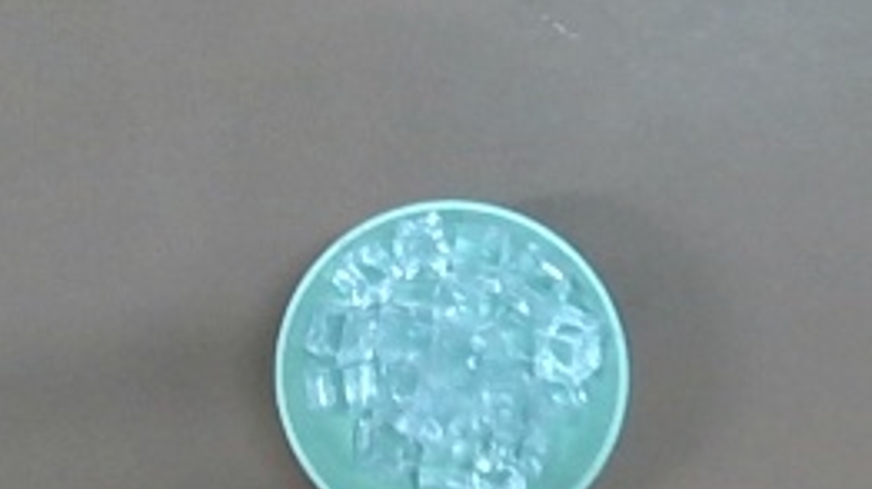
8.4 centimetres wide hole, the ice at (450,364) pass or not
no
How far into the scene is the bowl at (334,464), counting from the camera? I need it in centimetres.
50.5 centimetres
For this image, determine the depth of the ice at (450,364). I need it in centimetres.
50.8 centimetres
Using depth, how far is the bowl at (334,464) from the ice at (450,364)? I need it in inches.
2.4 inches
